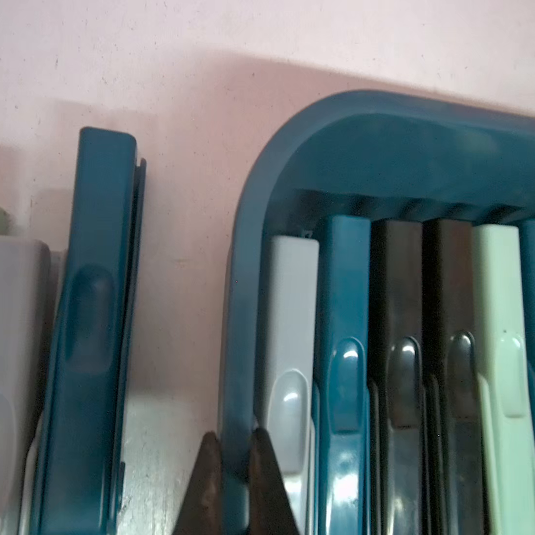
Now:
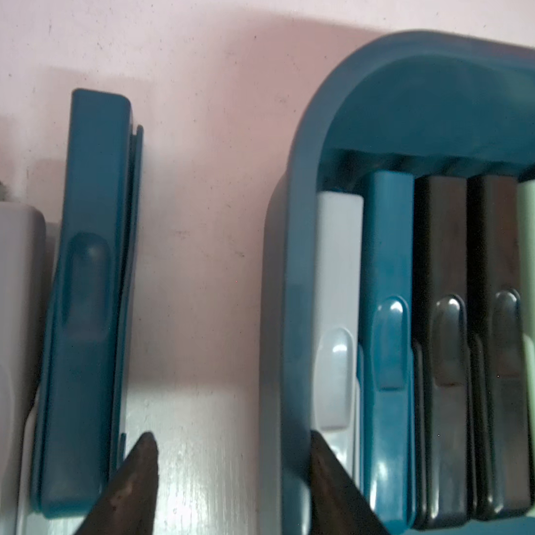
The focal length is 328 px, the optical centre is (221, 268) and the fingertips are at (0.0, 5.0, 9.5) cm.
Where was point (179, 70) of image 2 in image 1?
[180, 104]
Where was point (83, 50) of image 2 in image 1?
[88, 84]
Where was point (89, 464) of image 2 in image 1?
[89, 496]
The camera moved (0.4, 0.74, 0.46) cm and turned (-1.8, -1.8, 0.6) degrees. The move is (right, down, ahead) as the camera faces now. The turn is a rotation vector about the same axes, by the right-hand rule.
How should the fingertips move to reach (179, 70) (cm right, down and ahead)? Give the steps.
In image 1: (180, 104)
Lens distortion: small
Corrected for the turn = (180, 104) rotated by (1.8, 1.8, -0.6) degrees = (188, 92)
Parallax in y = 92 - 70 = 22 px
Pixels from centre = 92 - 268 = -176 px
Depth = (focal length × move down - pixels from centre × move ahead) / parallax = (328 × 0.74 - (-176) × 0.46) / 22 = (242.72 - (-80.96)) / 22 = 323.68 / 22 = 14.7 cm
Right of the camera ≈ -1.9 cm
Down from the camera ≈ -8.3 cm
Offset = (right, down, depth) - fingertips = (-1.9, -8.3, 14.7) - (0.0, 5.0, 9.5) = (-1.9, -13.3, 5.2) cm
Between the fingers? no
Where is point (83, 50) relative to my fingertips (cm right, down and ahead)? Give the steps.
In image 1: (88, 84)
Lens distortion: small
Corrected for the turn = (88, 84) rotated by (1.8, 1.8, -0.6) degrees = (96, 74)
Parallax in y = 74 - 50 = 24 px
Pixels from centre = 74 - 268 = -194 px
Depth = (focal length × move down - pixels from centre × move ahead) / parallax = (328 × 0.74 - (-194) × 0.46) / 24 = (242.72 - (-89.24)) / 24 = 331.96 / 24 = 13.8 cm
Right of the camera ≈ -5.8 cm
Down from the camera ≈ -8.6 cm
Offset = (right, down, depth) - fingertips = (-5.8, -8.6, 13.8) - (0.0, 5.0, 9.5) = (-5.8, -13.6, 4.3) cm
Between the fingers? no
